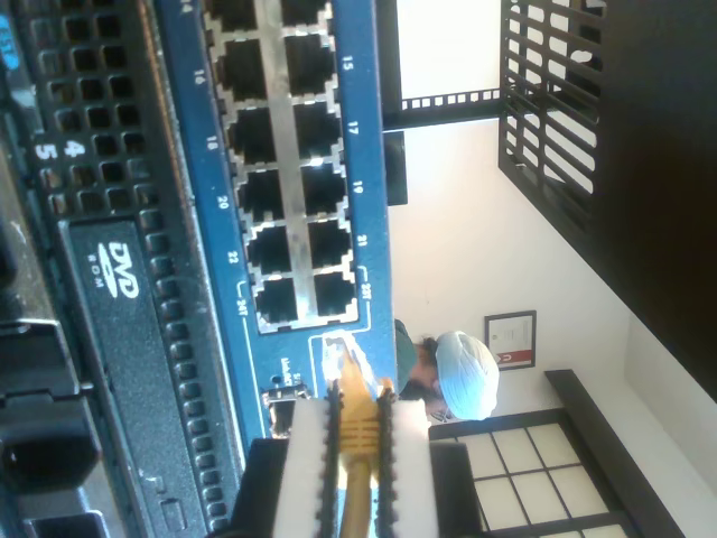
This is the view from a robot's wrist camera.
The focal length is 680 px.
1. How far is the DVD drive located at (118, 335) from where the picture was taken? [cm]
About 15.7cm from the camera.
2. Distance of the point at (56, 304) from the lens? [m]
0.151m, roughly.
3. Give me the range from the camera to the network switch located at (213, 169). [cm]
Somewhere near 15.4cm.
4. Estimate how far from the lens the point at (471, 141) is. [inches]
111.6in from the camera.
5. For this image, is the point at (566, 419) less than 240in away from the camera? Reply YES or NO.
YES
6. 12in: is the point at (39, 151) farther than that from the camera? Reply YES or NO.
NO
